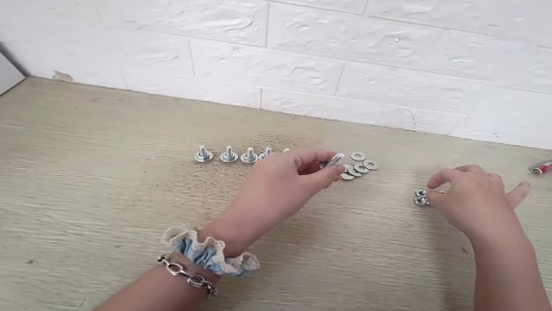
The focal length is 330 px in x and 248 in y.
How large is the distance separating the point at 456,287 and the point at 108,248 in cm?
33.9

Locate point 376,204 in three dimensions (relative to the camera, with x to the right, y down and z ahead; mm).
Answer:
(123, 78, 395)

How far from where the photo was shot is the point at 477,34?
33.0 cm

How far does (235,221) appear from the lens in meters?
0.253

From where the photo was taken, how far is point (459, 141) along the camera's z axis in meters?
0.495

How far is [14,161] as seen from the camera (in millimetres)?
415

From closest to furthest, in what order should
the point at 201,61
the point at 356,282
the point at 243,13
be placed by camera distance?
1. the point at 356,282
2. the point at 243,13
3. the point at 201,61

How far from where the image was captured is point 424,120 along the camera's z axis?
0.476 m

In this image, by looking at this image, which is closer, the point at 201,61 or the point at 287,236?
the point at 287,236

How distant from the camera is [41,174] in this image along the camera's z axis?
40.2 centimetres

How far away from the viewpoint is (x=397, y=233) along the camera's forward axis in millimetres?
363

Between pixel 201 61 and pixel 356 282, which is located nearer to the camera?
pixel 356 282

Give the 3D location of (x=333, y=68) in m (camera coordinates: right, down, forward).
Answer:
(0.075, -0.150, 0.413)

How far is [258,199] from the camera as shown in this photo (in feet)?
0.854

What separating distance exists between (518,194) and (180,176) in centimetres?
37.1

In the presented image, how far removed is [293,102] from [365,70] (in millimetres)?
127

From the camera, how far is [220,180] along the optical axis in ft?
1.321

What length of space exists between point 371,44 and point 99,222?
38.7 centimetres

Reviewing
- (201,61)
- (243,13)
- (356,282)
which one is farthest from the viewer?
(201,61)

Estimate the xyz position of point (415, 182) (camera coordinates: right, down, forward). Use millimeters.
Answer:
(185, 48, 420)

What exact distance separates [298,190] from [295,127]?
9.19 inches

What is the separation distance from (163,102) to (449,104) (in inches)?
16.75

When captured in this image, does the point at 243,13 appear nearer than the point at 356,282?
No
